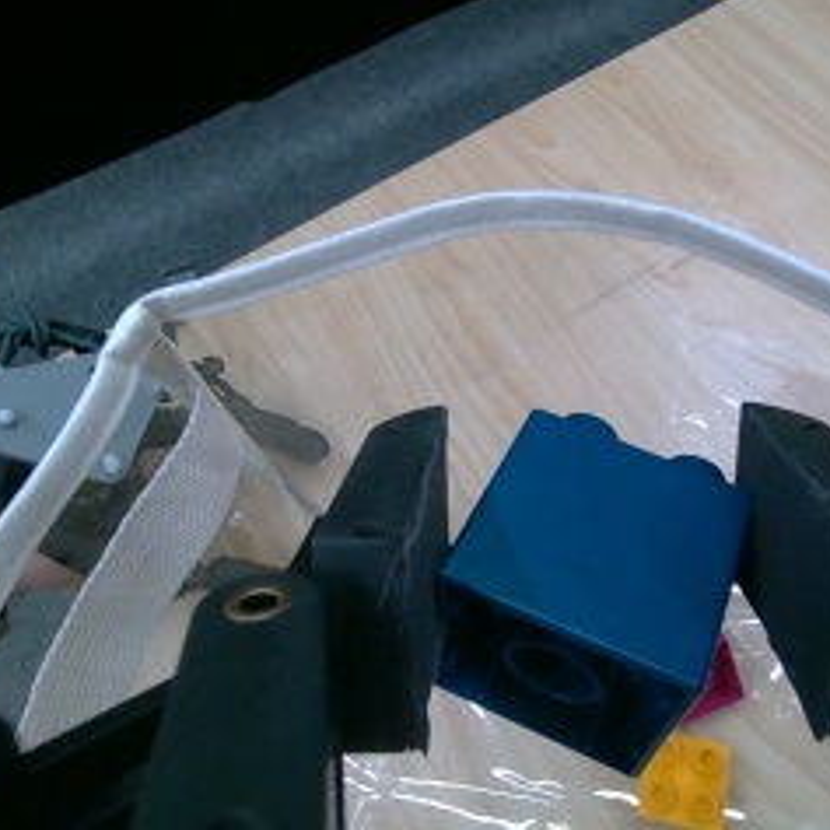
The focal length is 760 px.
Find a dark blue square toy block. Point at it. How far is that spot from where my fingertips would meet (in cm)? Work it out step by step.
Where the fingertips would meet: at (587, 454), depth ≈ 11.2 cm
Dark blue square toy block: at (586, 576), depth ≈ 9.0 cm
Ahead = object depth − fingertip depth = 9.0 − 11.2 = -2.2 cm
Right of the fingertips ≈ -0.2 cm
Down from the fingertips ≈ 1.3 cm
Straight-line distance = √(ahead² + right² + down²) = √((-2.2)² + (-0.2)² + 1.3²) = 2.6 cm
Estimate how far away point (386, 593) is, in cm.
7.2
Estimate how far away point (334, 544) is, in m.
0.072
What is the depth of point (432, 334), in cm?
41.7
